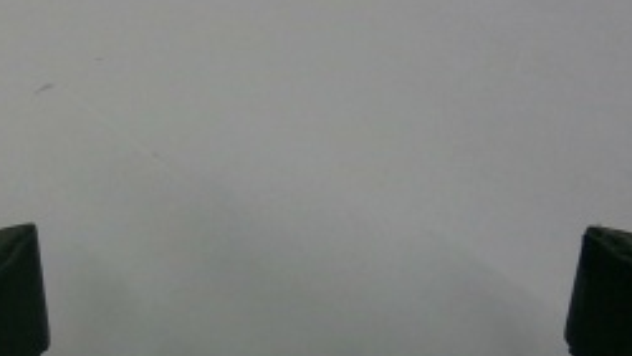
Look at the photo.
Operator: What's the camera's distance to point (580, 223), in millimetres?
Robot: Depth: 158 millimetres.
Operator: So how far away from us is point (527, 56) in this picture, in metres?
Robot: Estimated at 0.20 metres.
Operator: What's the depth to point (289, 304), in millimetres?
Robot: That's 129 millimetres.
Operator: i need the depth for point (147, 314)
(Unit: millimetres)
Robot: It's roughly 122 millimetres from the lens.
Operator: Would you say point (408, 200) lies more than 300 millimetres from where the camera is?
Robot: No.
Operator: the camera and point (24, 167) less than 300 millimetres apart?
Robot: Yes.
